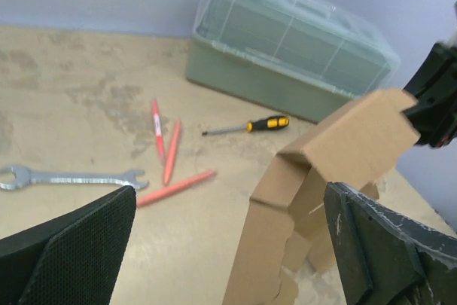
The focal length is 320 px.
What's the lateral misalignment of the wrench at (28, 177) relative to the jaws? Use centimeters. 26.3 centimetres left
Looking at this frame, how far are the fingertips from the cardboard at (347, 151)? Use centimeters. 12.5 centimetres
How much more must the gripper move forward for its fingers to be level with the wrench? Use centimeters. 14.1 centimetres
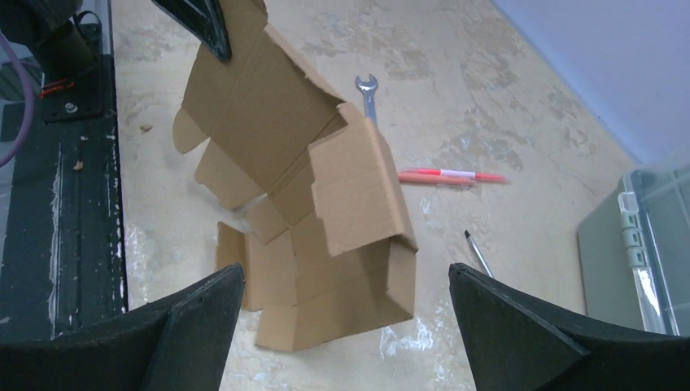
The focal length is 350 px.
What's the lateral misalignment of the cardboard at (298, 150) relative to the jaws? Use centimeters. 4.7 centimetres left
How much more must the gripper move forward for its fingers to be level with the cardboard? Use centimeters. 17.7 centimetres
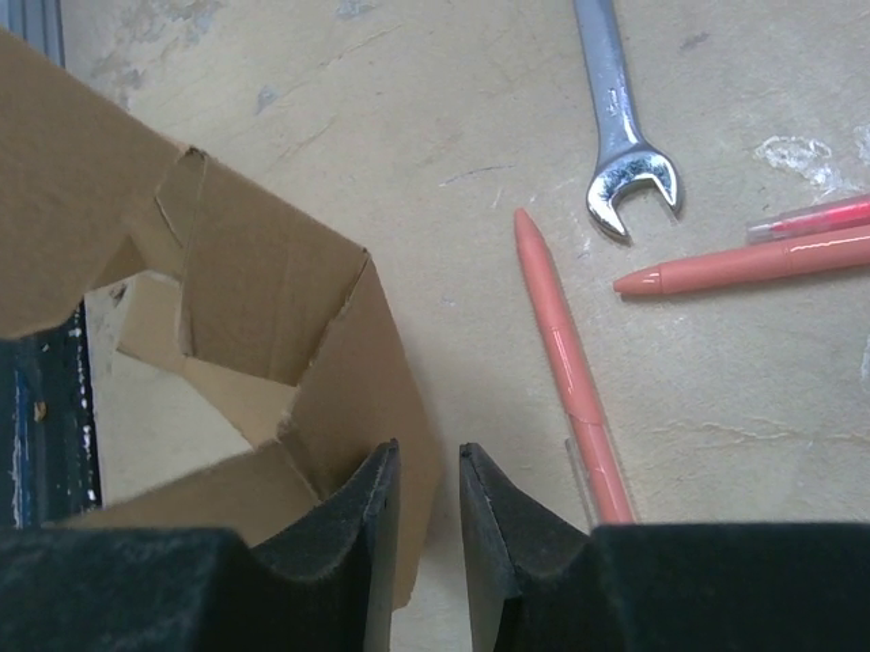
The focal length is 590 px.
What's the lateral misalignment of the paper box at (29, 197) relative to the jaws? Use centimeters. 6.5 centimetres left
How much more must the gripper move forward for its fingers to be level with the wrench? Use centimeters. 11.1 centimetres
